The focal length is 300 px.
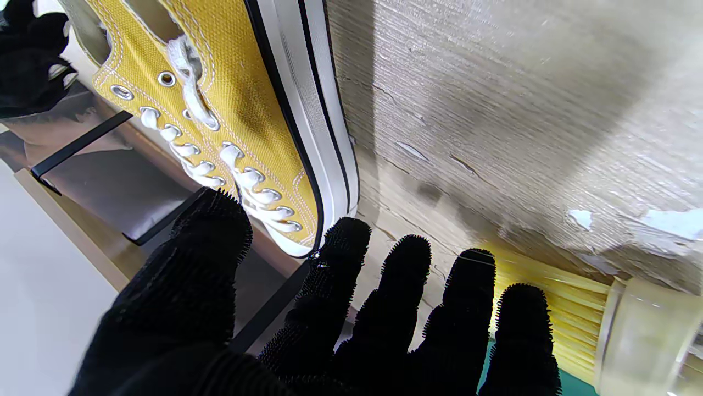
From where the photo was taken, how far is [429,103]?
0.377 ft

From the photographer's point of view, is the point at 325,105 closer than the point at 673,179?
No

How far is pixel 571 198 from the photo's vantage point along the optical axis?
104 millimetres

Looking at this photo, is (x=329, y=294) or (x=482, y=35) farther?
(x=329, y=294)

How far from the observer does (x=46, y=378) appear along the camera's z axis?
0.413 meters

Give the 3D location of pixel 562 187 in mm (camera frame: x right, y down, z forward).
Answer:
(76, -8, 104)

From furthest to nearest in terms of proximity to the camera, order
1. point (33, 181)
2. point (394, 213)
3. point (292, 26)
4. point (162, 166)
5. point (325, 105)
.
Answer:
point (162, 166), point (33, 181), point (394, 213), point (325, 105), point (292, 26)

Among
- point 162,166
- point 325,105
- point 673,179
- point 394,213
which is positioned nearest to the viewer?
point 673,179

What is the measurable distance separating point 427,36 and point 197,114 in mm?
94

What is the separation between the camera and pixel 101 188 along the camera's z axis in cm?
55.6

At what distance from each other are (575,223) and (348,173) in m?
0.106

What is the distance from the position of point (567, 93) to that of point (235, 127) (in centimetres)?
11.4

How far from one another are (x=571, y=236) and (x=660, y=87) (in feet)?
0.205

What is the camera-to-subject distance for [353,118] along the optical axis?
151mm

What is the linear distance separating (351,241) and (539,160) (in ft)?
0.239

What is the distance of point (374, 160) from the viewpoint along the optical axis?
16.5 cm

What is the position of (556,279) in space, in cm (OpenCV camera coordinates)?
(9.5, 3.1, 13.3)

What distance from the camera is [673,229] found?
89 millimetres

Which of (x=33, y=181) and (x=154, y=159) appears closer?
(x=33, y=181)

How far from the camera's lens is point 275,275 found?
1.718 feet

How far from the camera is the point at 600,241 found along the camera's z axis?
0.108 metres

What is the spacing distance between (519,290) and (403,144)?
7.8 centimetres

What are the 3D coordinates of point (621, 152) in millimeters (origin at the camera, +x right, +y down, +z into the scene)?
(79, -16, 84)
